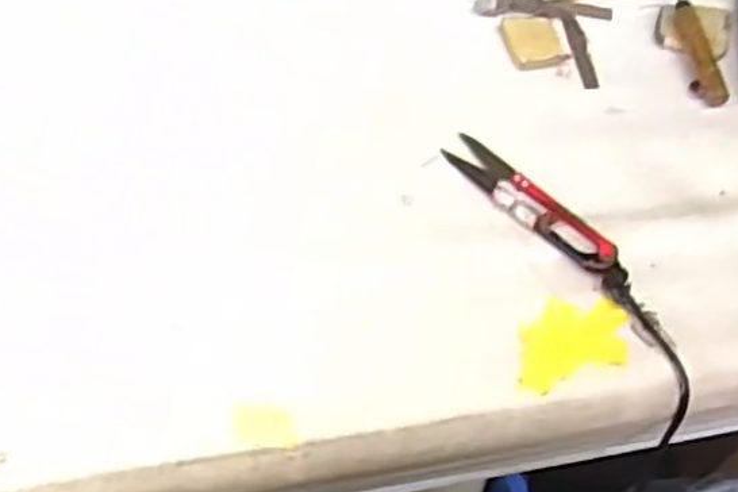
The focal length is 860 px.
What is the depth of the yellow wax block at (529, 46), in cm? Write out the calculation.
Opposite edges: (500, 21), (568, 59)
Physical size ≈ 4.3 cm
Size in the image = √((568 - 500)² + (59 - 21)²) = 78 px
Depth = focal length · physical size / size in the image = 860 · 4.3 / 78 = 47.4 cm
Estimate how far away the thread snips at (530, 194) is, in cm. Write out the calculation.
Opposite edges: (443, 149), (602, 269)
Physical size ≈ 9.4 cm
Size in the image = √((602 - 443)² + (269 - 149)²) = 199 px
Depth = focal length · physical size / size in the image = 860 · 9.4 / 199 = 40.6 cm
